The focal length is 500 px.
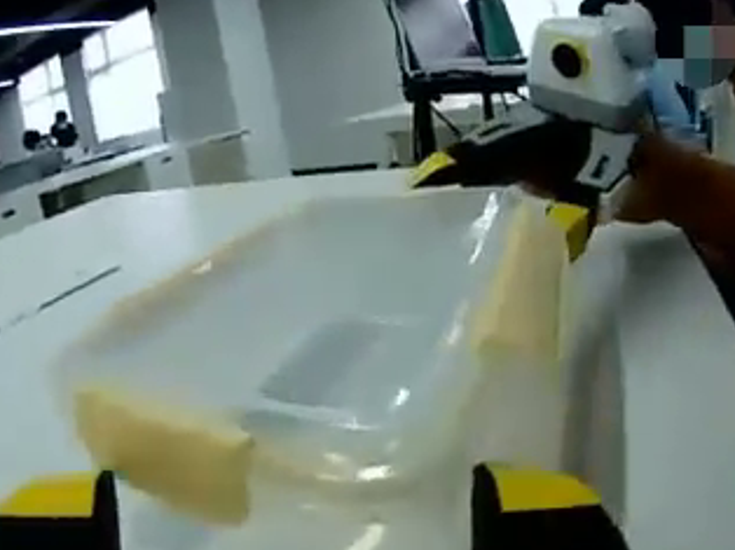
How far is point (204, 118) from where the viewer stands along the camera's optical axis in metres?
4.13

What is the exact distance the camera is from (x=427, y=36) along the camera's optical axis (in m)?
0.83

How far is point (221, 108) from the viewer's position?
4.04m

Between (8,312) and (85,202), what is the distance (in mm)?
2923

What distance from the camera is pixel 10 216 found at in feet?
6.31

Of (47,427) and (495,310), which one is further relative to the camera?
(47,427)

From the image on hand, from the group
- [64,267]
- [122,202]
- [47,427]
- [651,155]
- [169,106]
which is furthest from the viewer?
[169,106]

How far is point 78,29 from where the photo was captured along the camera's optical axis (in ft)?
15.11

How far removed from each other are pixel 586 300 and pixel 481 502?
22.6cm

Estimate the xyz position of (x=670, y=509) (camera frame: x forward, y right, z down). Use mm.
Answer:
(136, 110, 82)

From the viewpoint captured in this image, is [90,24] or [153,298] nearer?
[153,298]

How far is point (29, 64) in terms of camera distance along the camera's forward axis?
15.812 feet

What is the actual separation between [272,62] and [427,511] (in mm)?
5275

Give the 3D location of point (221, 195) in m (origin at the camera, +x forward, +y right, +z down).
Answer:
(0.844, -0.258, -0.141)

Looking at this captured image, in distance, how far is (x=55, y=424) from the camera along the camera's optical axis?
0.747 feet

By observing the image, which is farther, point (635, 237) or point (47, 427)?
point (635, 237)

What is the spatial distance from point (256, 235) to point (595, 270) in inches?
9.25

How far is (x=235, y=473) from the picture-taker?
96mm

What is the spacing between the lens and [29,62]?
188.56 inches

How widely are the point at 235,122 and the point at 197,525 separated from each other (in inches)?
167.98

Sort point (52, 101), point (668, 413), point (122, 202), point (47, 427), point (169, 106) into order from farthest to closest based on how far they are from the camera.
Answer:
point (52, 101) > point (169, 106) > point (122, 202) > point (47, 427) > point (668, 413)

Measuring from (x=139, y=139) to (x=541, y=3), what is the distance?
454.1 centimetres

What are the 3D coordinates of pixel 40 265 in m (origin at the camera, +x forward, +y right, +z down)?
(0.563, -0.437, -0.008)
